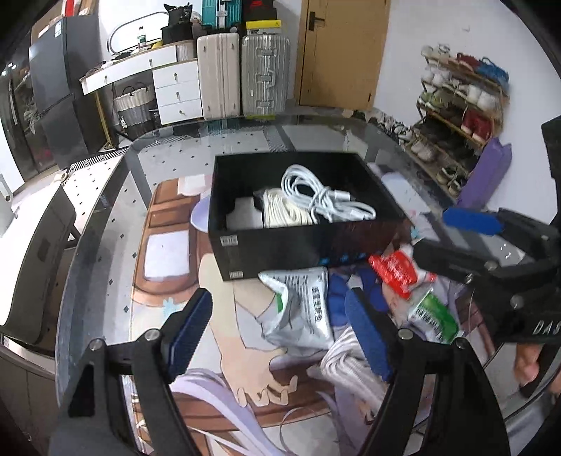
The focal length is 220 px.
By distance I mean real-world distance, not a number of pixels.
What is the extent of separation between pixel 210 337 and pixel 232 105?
5.311ft

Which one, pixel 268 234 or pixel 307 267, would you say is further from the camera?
pixel 307 267

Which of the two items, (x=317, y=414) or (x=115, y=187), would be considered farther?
(x=115, y=187)

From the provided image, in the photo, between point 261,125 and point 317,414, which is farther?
point 261,125

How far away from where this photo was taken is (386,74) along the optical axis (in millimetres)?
1587

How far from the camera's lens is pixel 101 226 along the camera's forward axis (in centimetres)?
25.9

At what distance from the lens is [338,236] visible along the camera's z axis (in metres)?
0.180

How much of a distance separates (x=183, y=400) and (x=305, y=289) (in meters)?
0.155

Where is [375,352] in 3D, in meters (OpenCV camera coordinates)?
(0.040, 0.049, 0.073)

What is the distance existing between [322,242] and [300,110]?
1994 millimetres

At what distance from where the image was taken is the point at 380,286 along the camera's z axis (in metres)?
0.209

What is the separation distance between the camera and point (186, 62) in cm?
103.4

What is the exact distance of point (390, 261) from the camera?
0.204 meters

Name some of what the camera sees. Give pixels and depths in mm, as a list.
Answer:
- black box (301, 241): 176 mm
- soft packets (400, 276): 192 mm
- desk (105, 274): 197 mm

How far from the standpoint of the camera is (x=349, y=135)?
523 millimetres

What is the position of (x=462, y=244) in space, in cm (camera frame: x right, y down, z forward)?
(29.9, 1.9, 25.6)

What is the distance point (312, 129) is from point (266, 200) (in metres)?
0.422

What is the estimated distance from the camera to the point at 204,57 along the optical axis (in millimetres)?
1030
